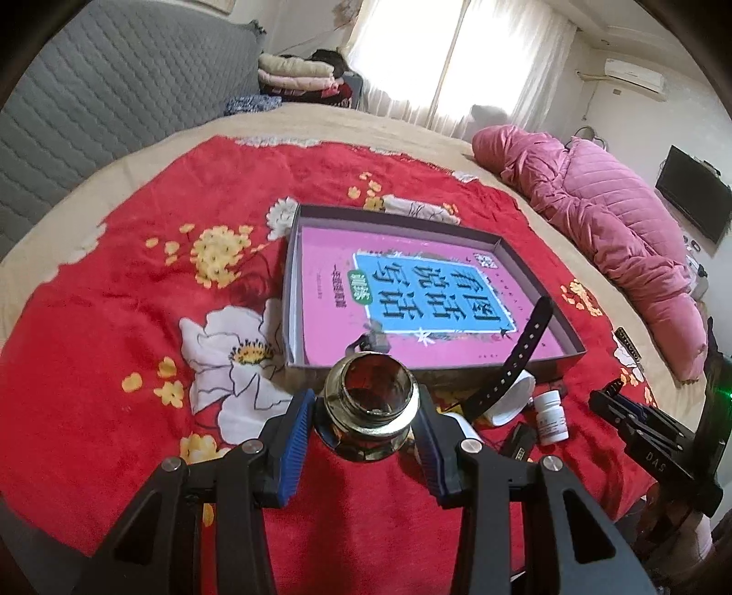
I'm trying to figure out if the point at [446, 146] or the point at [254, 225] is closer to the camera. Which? point at [254, 225]
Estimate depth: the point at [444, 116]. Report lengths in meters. 2.158
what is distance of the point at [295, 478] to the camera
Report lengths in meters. 0.077
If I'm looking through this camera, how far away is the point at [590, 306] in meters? 0.386
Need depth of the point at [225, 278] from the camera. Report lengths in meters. 0.252
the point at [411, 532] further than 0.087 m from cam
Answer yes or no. yes
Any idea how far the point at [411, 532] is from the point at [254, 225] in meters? 0.337
